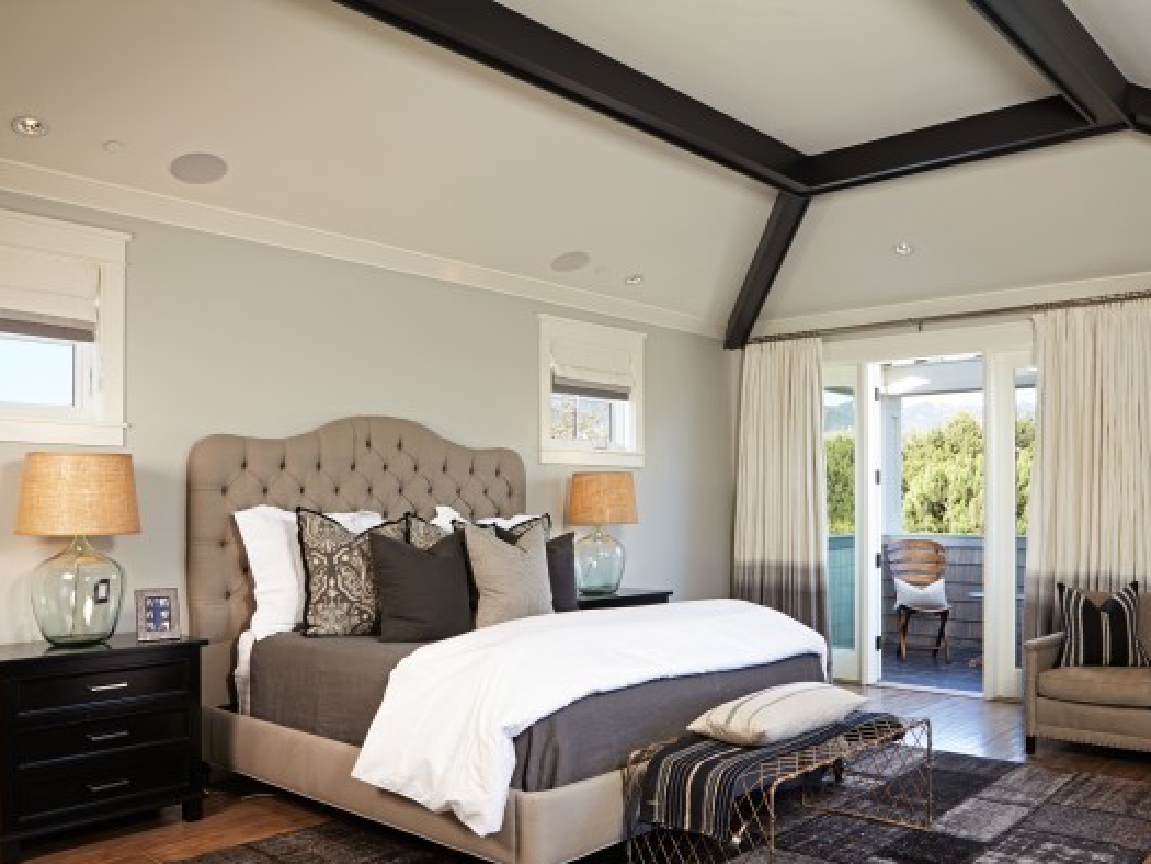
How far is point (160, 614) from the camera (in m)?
4.035
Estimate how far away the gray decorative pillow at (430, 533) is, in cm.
466.4
